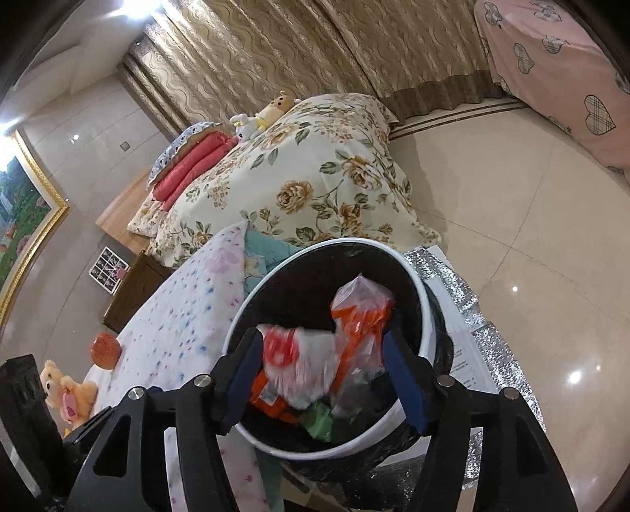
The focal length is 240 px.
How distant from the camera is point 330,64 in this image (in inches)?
49.31

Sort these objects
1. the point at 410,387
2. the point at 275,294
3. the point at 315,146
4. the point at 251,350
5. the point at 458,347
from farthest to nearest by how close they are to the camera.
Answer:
the point at 315,146 → the point at 458,347 → the point at 275,294 → the point at 251,350 → the point at 410,387

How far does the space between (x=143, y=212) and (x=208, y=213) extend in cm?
89.0

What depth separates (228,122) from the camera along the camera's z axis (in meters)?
1.696

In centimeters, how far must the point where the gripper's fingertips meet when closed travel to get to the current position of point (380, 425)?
6.3

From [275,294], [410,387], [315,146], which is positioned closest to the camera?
[410,387]

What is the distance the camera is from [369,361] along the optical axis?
7.16 inches

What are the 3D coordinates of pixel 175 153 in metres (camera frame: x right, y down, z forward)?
(-0.855, -0.689, 1.123)

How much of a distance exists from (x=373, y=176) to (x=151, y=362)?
72.1cm

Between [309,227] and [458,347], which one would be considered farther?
[309,227]

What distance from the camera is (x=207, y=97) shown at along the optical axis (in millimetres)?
1513

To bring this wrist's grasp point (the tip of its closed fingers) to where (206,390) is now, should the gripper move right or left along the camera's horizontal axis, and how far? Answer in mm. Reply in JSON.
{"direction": "left", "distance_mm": 40}

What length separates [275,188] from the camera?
831 millimetres

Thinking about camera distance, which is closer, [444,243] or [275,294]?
[275,294]

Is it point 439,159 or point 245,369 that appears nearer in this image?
point 245,369

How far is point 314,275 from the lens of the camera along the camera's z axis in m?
0.268

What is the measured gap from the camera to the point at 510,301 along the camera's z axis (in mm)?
482

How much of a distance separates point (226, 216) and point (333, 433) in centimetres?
98.8

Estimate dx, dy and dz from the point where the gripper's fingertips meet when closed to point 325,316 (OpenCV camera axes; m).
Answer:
(0.005, 0.021, 0.165)

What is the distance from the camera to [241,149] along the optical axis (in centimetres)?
103.8

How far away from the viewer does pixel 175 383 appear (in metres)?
0.214

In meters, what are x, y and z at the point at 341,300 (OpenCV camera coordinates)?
(0.018, 0.025, 0.203)

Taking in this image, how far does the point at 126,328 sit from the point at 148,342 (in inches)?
10.36

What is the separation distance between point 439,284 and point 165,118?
2608mm

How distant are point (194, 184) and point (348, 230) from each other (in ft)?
2.982

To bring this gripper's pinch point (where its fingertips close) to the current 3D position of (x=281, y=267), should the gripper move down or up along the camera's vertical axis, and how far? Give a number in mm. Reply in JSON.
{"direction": "up", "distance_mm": 40}

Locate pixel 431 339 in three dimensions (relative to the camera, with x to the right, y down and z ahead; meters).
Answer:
(0.069, 0.043, 0.135)
